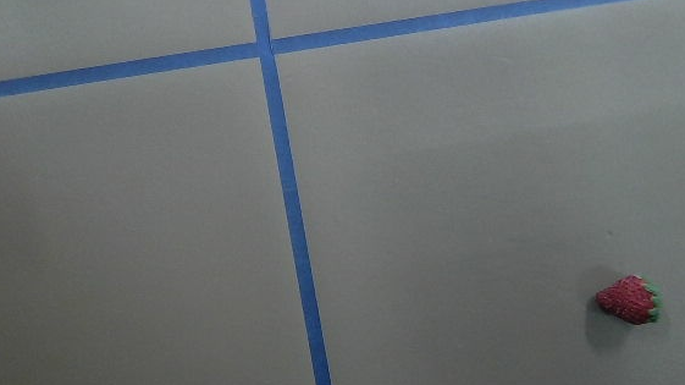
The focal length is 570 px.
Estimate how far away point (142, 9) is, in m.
0.365
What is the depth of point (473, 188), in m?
0.376
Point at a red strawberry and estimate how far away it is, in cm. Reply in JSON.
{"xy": [631, 300], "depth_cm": 35.3}
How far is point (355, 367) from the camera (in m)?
0.369
